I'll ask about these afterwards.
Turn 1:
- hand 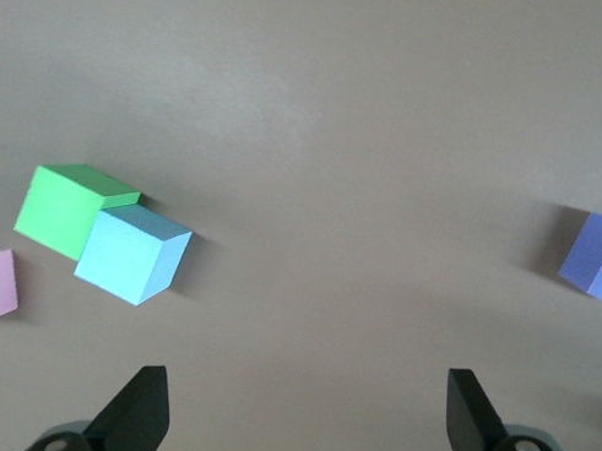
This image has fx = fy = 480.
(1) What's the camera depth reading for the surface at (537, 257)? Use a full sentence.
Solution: The surface at (537, 257) appears at a camera distance of 0.398 m.
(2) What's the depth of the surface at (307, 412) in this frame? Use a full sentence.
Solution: The scene depth at the surface at (307, 412) is 0.452 m.
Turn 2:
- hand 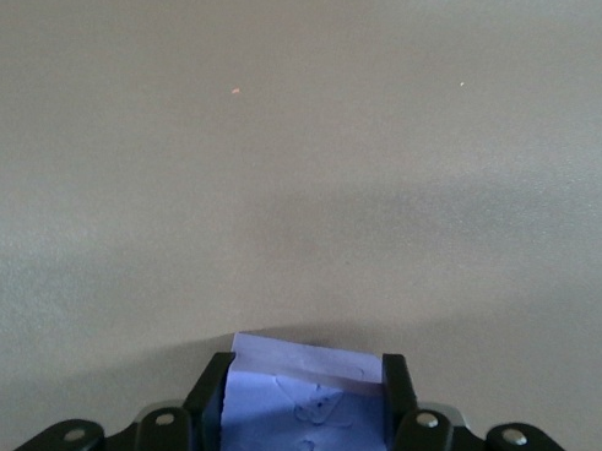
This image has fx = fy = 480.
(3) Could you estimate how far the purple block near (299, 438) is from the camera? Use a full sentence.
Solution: The purple block near (299, 438) is at a depth of 0.140 m.
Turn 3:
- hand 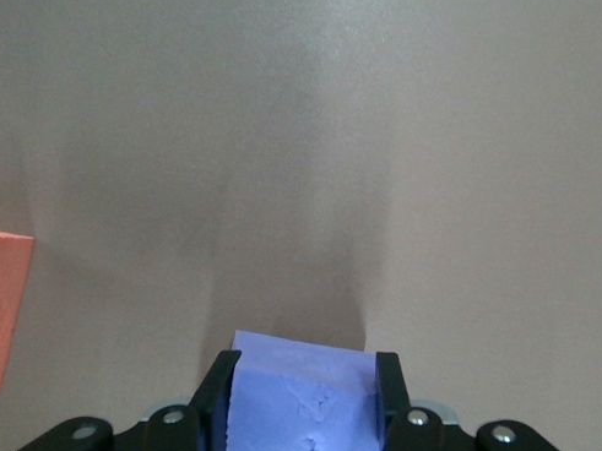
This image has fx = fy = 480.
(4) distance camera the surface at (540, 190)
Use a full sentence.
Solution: The depth of the surface at (540, 190) is 0.222 m.
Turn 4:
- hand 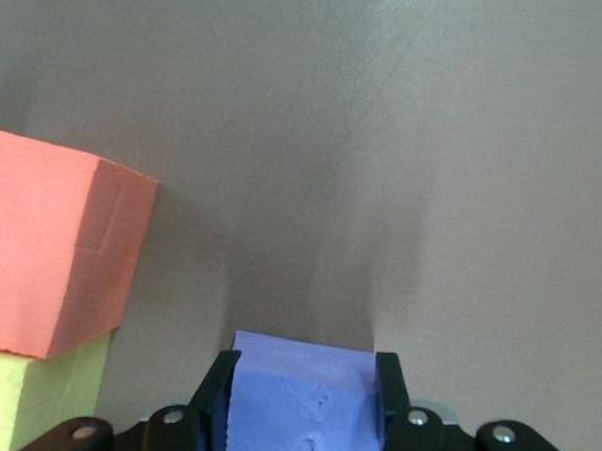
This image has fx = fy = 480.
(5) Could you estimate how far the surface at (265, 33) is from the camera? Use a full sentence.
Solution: From the lens, the surface at (265, 33) is about 0.207 m away.
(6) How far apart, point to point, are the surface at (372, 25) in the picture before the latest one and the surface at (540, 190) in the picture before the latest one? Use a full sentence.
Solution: The direct distance between the surface at (372, 25) in the picture before the latest one and the surface at (540, 190) in the picture before the latest one works out to 0.113 m.
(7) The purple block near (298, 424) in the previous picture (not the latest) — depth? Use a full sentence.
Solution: Looking through the camera, the purple block near (298, 424) in the previous picture (not the latest) is about 0.135 m away.
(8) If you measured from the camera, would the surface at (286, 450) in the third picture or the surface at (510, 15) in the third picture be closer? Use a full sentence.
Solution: Between the surface at (286, 450) in the third picture and the surface at (510, 15) in the third picture, the one that comes first in depth is the surface at (286, 450) in the third picture.
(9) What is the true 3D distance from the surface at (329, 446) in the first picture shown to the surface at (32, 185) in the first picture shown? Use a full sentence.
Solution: The straight-line distance between the surface at (329, 446) in the first picture shown and the surface at (32, 185) in the first picture shown is 0.349 m.
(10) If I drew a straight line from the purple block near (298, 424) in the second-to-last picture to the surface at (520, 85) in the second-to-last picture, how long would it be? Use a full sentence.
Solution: In the real scene, the purple block near (298, 424) in the second-to-last picture and the surface at (520, 85) in the second-to-last picture are separated by 0.189 m, point to point.
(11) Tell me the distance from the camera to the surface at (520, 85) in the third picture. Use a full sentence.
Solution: From where the picture was taken, the surface at (520, 85) in the third picture is about 0.225 m away.
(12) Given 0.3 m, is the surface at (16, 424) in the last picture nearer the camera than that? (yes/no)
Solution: yes
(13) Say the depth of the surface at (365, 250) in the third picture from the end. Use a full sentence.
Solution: Looking through the camera, the surface at (365, 250) in the third picture from the end is about 0.201 m away.
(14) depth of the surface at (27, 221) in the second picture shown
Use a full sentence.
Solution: The surface at (27, 221) in the second picture shown lies at roughly 0.192 m from the camera.
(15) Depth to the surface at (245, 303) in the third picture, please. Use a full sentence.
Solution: From the lens, the surface at (245, 303) in the third picture is about 0.208 m away.
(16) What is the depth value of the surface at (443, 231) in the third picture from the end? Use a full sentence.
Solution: Along the camera's viewing axis, the surface at (443, 231) in the third picture from the end is 0.204 m out.
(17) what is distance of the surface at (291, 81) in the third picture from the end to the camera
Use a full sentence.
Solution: The camera sees the surface at (291, 81) in the third picture from the end at a depth of 0.202 m.
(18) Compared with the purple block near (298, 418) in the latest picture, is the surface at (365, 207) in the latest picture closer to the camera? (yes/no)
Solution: no
